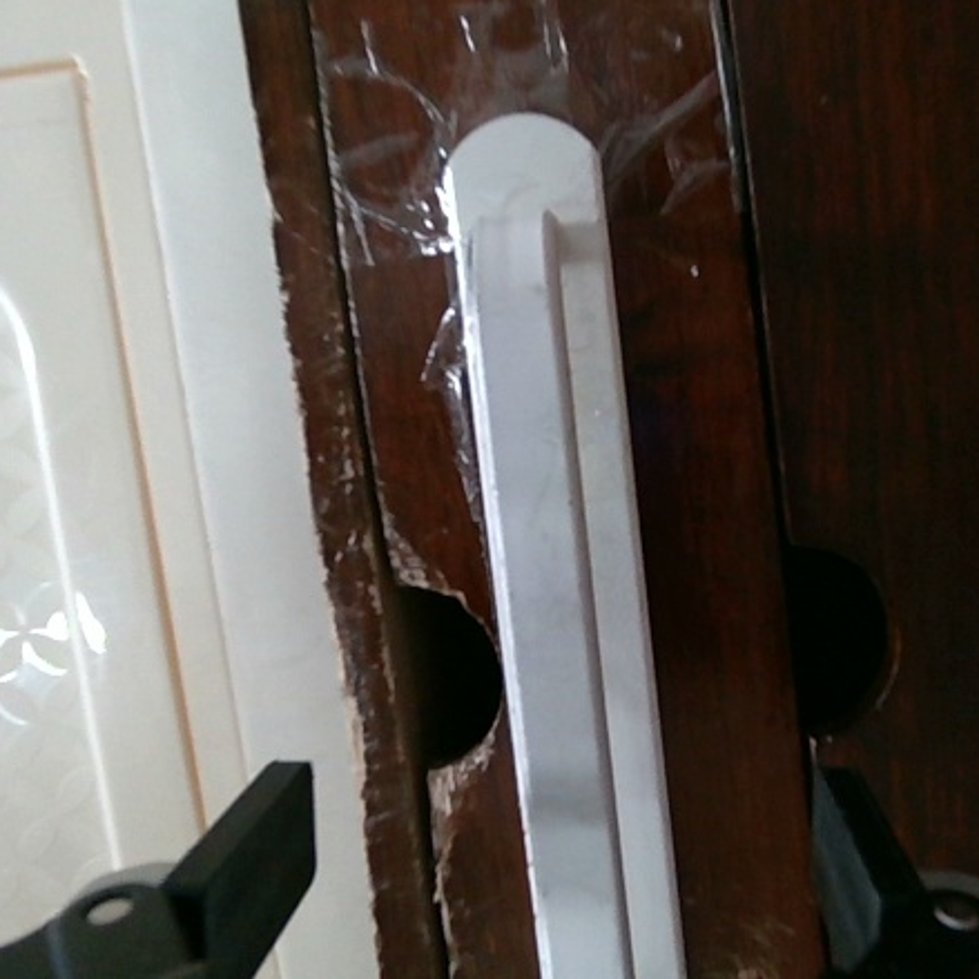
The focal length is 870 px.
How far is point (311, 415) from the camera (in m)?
0.184
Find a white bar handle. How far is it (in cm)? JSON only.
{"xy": [560, 645], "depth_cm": 16.7}
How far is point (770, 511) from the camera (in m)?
0.178
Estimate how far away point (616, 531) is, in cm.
16.7
